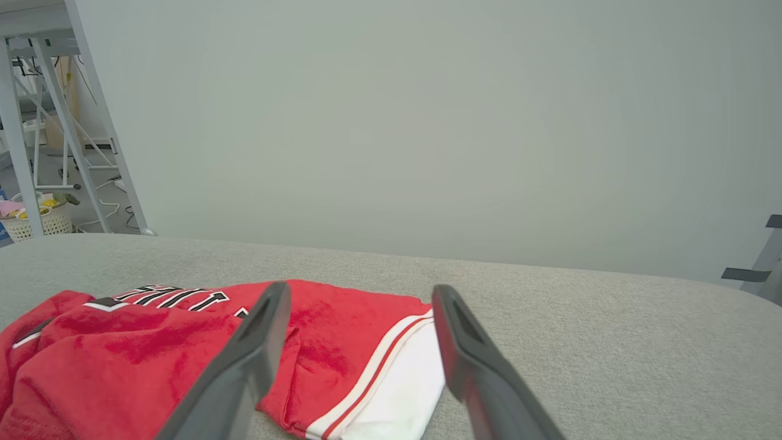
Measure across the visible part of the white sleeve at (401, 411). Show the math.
Physical size ~ 3.9 cm
Edges: (371, 397), (427, 424)
Apparent size = sqrt((427 - 371)**2 + (424 - 397)**2) = 62 px
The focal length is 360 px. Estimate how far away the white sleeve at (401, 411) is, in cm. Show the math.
Distance = focal length * physical size / apparent size = 360 * 3.9 / 62 = 22.6 cm
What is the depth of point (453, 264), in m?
0.436
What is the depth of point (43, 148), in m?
2.192
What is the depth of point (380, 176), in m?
0.623
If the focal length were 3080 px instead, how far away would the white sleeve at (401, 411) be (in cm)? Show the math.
Distance = focal length * physical size / apparent size = 3080 * 3.9 / 62 = 193.7 cm
